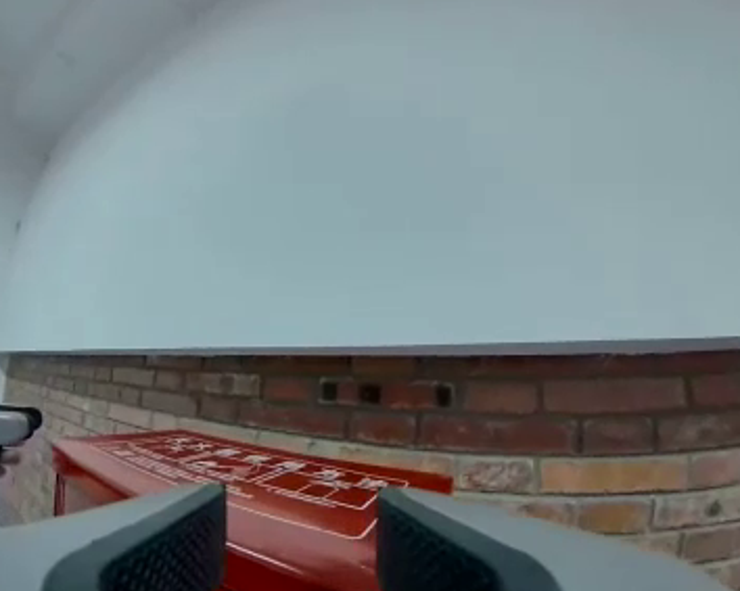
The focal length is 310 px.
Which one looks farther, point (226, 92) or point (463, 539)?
point (226, 92)

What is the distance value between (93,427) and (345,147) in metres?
1.097

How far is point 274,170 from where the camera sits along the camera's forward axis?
0.589 m

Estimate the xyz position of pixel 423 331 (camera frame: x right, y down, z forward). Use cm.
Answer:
(6.8, 4.5, 40.4)

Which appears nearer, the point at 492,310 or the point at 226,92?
the point at 492,310

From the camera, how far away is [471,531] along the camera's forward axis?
0.071 m

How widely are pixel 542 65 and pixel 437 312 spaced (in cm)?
48.9

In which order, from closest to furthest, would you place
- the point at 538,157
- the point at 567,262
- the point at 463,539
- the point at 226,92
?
the point at 463,539 → the point at 567,262 → the point at 538,157 → the point at 226,92

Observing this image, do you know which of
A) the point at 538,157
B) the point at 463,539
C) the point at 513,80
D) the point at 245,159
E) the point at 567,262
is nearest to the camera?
the point at 463,539

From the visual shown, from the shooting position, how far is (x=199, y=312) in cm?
53.3

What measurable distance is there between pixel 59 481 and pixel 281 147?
657mm

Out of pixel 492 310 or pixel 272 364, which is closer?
pixel 492 310

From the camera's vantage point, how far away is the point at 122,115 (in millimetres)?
1087

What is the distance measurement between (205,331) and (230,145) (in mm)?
459

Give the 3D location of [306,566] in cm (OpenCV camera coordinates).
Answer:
(-2.3, 12.0, 10.9)

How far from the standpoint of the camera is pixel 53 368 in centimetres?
90.2

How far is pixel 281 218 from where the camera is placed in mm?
541

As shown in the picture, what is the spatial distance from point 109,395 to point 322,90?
3.376ft

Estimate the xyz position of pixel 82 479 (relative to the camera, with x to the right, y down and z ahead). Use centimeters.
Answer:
(-22.9, 15.1, 16.5)

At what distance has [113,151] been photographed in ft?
3.201

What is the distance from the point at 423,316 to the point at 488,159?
0.257m

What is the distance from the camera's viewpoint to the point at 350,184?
1.696ft

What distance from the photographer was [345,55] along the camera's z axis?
64.7 centimetres
